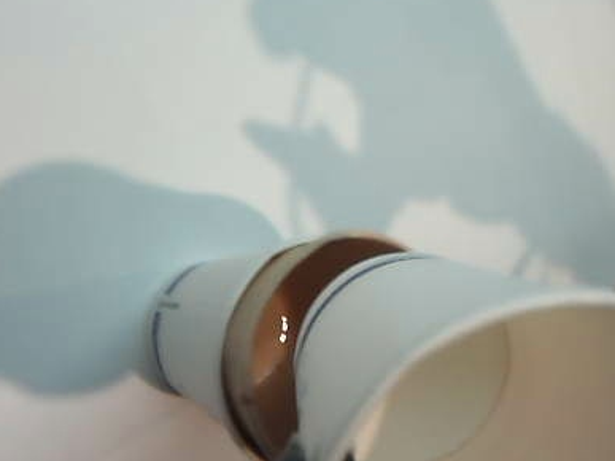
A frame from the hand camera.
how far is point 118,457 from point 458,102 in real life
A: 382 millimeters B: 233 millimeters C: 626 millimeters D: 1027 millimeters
B
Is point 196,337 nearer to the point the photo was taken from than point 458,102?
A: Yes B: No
A
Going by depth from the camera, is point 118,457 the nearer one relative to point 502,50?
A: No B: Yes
B
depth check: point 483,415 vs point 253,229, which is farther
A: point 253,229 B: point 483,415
A
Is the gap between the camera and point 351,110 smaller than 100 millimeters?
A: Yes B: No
B
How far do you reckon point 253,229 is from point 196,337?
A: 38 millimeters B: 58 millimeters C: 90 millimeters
C
